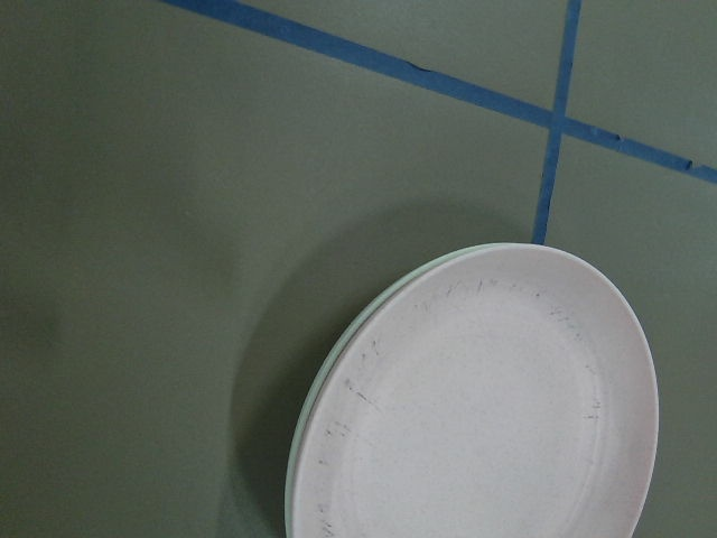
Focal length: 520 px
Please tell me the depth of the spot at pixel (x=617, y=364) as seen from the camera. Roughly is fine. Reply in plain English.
The spot at pixel (x=617, y=364) is at a depth of 12 inches.
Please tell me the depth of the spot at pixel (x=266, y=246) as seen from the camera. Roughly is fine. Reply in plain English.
The spot at pixel (x=266, y=246) is at a depth of 9 inches.
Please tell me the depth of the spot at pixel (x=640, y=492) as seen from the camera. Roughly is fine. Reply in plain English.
The spot at pixel (x=640, y=492) is at a depth of 12 inches.
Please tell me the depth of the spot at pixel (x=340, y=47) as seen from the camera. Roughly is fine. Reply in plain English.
The spot at pixel (x=340, y=47) is at a depth of 9 inches.
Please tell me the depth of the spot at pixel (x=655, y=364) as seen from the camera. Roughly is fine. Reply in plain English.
The spot at pixel (x=655, y=364) is at a depth of 14 inches.
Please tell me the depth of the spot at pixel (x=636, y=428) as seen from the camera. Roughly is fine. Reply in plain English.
The spot at pixel (x=636, y=428) is at a depth of 12 inches.
